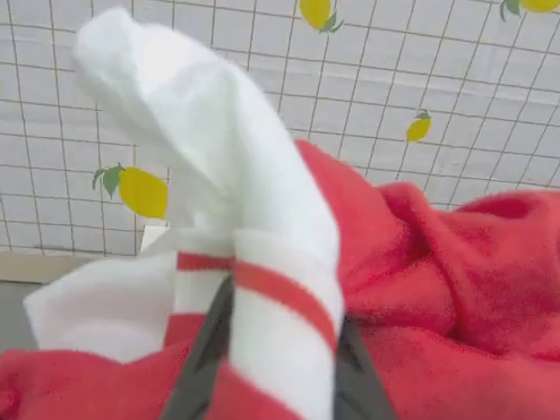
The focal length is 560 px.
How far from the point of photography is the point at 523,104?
80.5cm

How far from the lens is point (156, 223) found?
868 mm

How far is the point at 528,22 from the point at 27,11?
0.632 metres

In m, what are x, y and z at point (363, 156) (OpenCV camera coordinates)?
(0.124, -0.080, 0.831)

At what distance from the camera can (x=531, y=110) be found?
0.813 m

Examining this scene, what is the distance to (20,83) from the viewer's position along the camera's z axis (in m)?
0.719

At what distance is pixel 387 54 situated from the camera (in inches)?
29.38

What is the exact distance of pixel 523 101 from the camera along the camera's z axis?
804 mm

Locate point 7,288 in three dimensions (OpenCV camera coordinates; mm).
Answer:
(-467, 132, 914)

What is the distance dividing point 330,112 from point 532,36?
278 millimetres

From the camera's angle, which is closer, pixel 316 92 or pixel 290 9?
pixel 290 9

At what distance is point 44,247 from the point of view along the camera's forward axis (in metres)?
0.877

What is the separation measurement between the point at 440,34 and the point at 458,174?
0.223 meters

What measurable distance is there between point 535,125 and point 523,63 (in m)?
0.102

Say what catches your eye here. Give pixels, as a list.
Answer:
- bunched red garment (472, 317)

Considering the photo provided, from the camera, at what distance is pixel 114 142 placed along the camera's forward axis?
77.8cm
